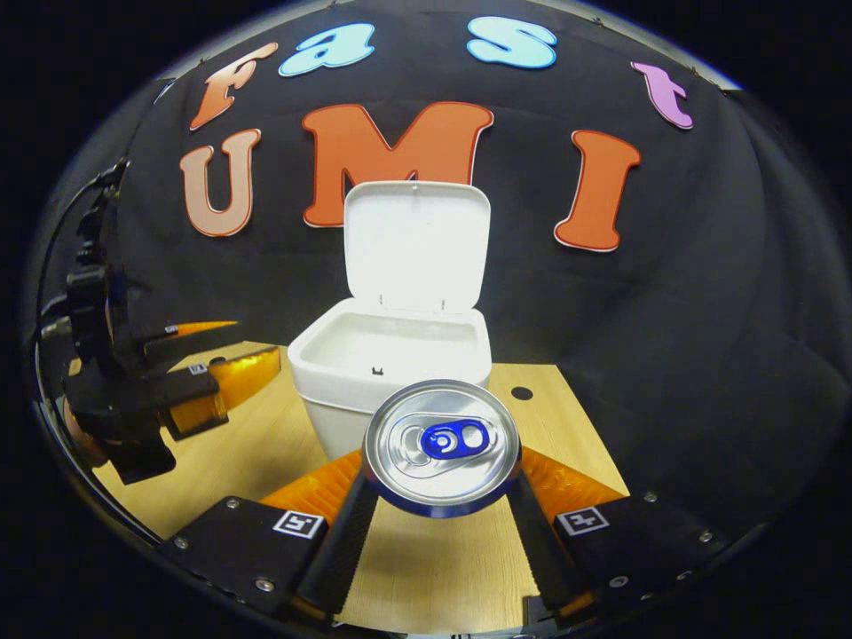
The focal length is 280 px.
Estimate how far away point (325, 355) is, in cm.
31.4
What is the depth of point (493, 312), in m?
0.605
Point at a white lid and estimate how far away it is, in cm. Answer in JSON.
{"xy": [416, 223], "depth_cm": 32.0}
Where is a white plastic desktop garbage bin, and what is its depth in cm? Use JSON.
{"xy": [400, 335], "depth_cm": 39.4}
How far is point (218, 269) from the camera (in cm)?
55.9
